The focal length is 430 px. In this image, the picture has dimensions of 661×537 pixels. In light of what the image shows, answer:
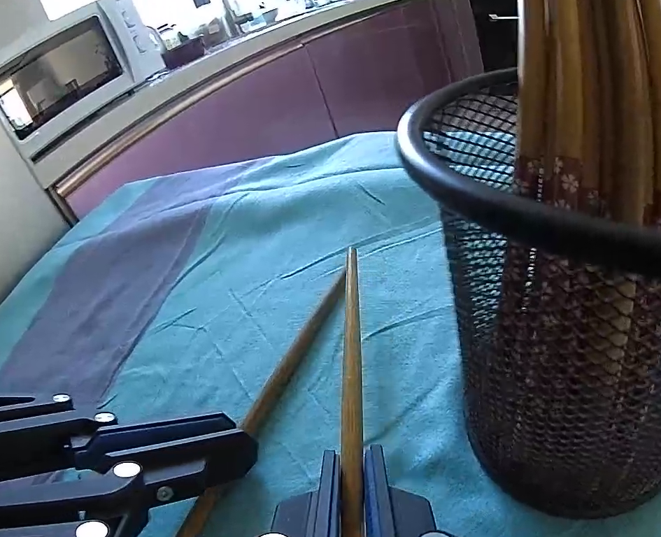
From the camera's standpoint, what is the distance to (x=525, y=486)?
3.94 inches

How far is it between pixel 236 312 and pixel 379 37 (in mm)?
1463

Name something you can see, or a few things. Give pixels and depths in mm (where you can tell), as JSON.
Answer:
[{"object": "black mesh holder", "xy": [589, 419]}, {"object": "microwave", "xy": [65, 68], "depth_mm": 714}]

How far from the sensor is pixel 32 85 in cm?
66.4

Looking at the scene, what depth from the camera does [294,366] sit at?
0.17 m

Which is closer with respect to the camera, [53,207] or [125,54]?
[53,207]

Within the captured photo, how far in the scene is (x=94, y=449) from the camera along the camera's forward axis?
0.377 ft

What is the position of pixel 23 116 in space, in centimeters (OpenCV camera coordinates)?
(-60.5, -34.3, 66.6)

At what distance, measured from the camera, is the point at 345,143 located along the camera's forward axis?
0.32 m

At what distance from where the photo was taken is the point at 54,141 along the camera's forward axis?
0.73 metres

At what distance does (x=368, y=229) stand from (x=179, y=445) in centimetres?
15.1

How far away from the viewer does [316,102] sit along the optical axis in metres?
1.12

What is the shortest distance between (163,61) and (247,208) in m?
0.90

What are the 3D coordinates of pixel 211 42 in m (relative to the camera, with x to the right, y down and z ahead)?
(-0.420, -0.832, 1.356)

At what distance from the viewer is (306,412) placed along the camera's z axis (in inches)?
6.11

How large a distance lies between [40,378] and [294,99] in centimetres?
95.4

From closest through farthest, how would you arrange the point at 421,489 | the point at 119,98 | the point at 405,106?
the point at 421,489 → the point at 119,98 → the point at 405,106

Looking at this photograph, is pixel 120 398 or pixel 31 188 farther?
pixel 31 188
